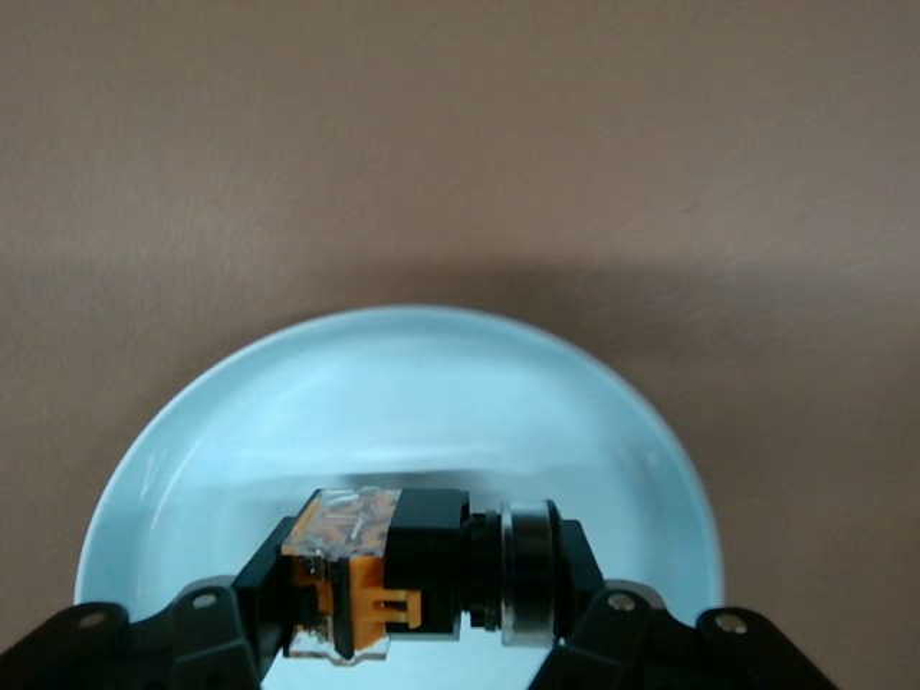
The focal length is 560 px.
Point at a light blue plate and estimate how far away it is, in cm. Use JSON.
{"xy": [394, 396], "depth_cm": 16.4}
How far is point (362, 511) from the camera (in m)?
0.146
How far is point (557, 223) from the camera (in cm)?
17.1
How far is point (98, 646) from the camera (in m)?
0.097
